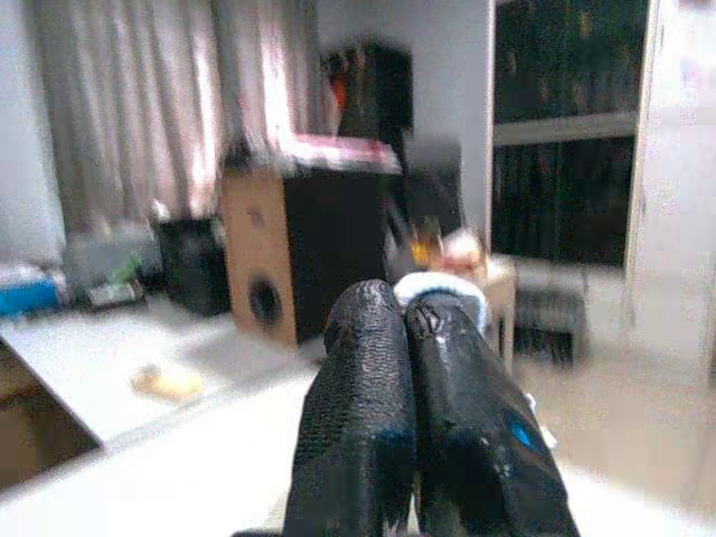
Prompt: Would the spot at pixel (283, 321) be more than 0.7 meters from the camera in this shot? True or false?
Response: true

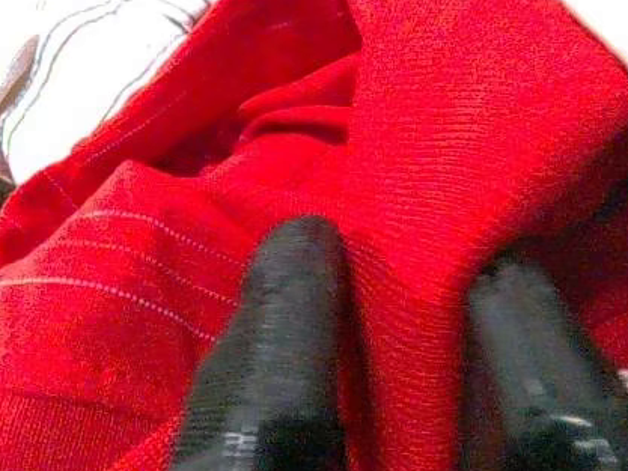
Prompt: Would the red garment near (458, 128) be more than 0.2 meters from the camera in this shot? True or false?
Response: false

